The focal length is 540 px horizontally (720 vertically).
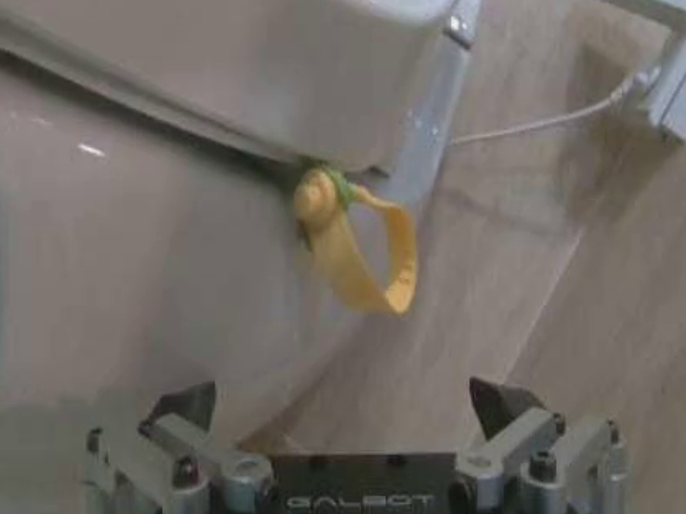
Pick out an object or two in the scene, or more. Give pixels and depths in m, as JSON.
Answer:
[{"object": "toilet bowl", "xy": [41, 311], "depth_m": 0.162}]

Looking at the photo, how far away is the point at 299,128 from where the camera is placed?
8.08 inches

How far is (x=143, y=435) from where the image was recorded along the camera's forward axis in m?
0.150

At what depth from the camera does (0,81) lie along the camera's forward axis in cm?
14.2

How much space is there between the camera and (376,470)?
0.469ft

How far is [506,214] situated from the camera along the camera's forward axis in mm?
784

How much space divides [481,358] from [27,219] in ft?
2.395

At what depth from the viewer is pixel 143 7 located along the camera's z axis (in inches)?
5.71

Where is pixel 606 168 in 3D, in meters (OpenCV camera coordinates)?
(0.375, -0.095, 0.770)

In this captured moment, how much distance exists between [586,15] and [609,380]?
38.2cm

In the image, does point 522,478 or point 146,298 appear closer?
point 522,478

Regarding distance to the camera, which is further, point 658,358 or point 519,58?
point 519,58

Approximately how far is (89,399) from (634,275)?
24.60 inches

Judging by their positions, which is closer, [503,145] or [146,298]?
[146,298]

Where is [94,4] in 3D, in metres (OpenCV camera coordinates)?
(-0.067, -0.051, 0.139)

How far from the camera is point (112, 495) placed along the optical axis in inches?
5.79

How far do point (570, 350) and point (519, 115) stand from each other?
255mm

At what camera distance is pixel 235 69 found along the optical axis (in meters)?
0.170
